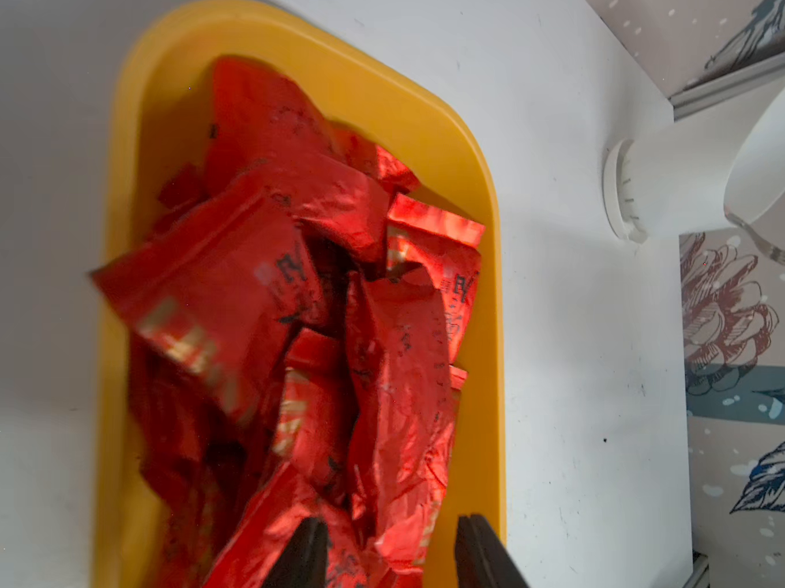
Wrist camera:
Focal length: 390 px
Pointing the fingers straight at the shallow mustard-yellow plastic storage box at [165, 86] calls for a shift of 6.8 centimeters left and 9.2 centimeters up.
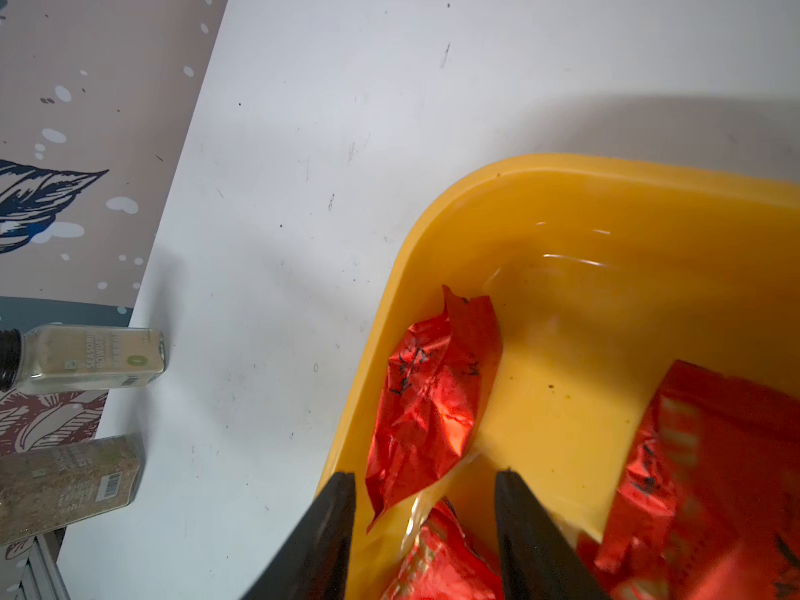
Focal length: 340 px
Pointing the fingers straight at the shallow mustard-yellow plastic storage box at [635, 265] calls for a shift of 9.0 centimeters right and 3.5 centimeters up.
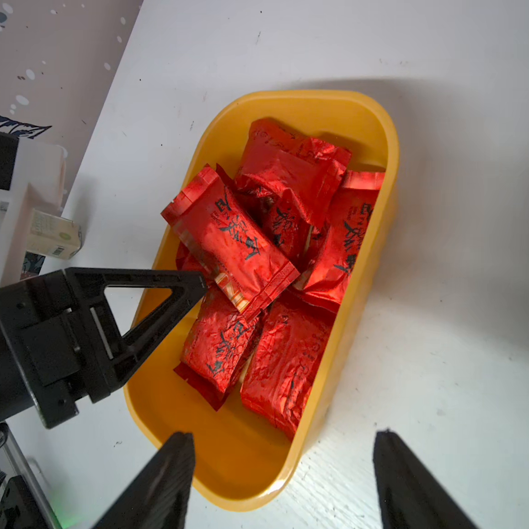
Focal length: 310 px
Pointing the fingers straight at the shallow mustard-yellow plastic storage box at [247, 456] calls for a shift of 2.4 centimeters left and 11.6 centimeters down.
